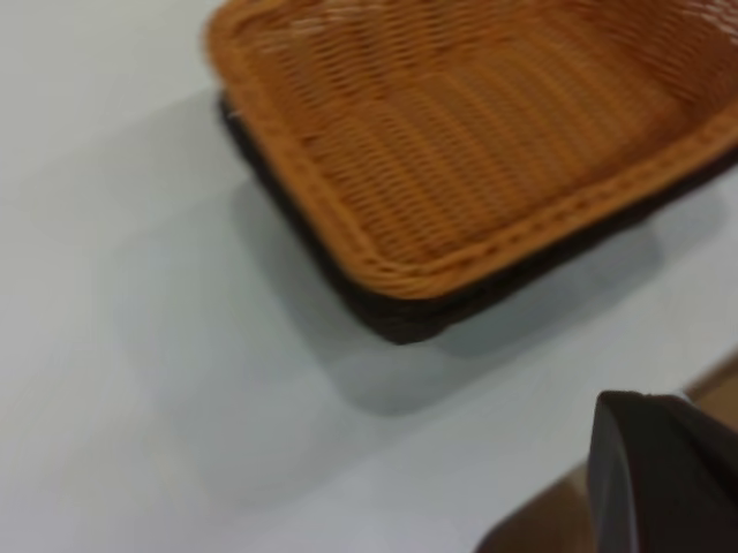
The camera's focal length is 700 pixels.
Find the depth of the point at (381, 406). [millimeters] Answer: 363
Depth estimate for the point at (172, 447), please. [millimeters] Answer: 350
What distance is the point at (535, 426) from the camera at? [millimeters] Answer: 365
For this image, determine the depth of the point at (83, 506). [millimeters] Answer: 337
Give an estimate of the distance between the point at (136, 354) and the point at (438, 379). [millimeters] Answer: 158
At what distance from the camera does the point at (438, 379) appear? [millimeters] Answer: 373
